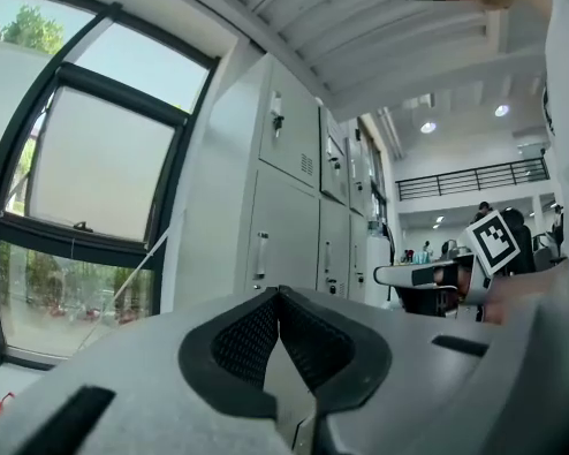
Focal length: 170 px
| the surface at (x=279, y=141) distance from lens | 46.3 centimeters |
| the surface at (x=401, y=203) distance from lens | 518.5 centimeters |
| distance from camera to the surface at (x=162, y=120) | 78.7 centimeters |
